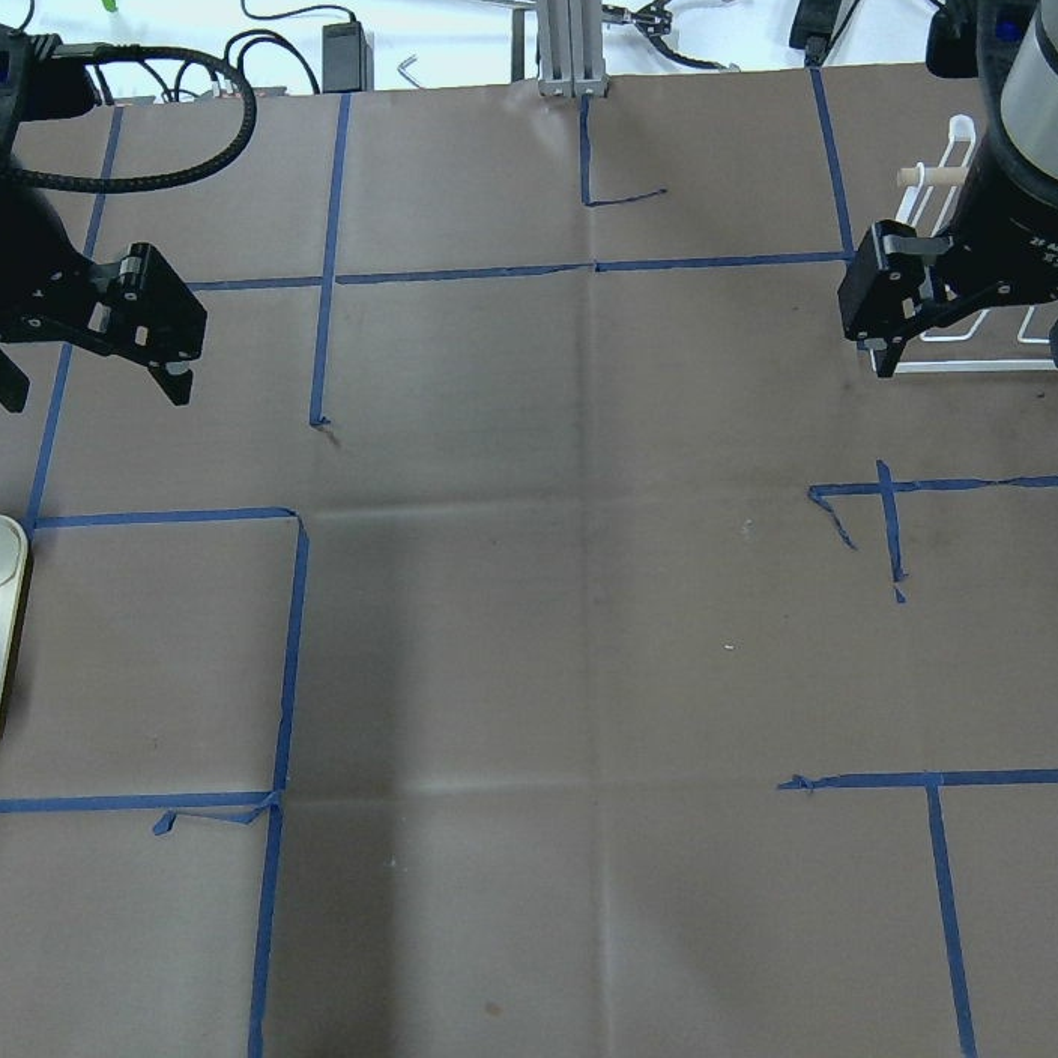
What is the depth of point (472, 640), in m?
0.84
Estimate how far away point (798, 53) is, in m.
1.17
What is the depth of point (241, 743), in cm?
81.6
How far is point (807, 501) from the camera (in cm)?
87.2
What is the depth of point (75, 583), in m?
0.88
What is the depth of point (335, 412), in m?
0.94
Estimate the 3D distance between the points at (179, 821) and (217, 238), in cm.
55.7
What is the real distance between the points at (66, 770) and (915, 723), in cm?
65.3
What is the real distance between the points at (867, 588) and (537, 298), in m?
0.40
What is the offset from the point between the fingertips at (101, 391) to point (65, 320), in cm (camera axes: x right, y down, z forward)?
2.0, -2.3, -8.2
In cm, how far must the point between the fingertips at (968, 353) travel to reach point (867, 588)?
31.9
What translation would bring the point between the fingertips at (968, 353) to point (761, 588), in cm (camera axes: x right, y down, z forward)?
-5.7, 14.4, 28.7
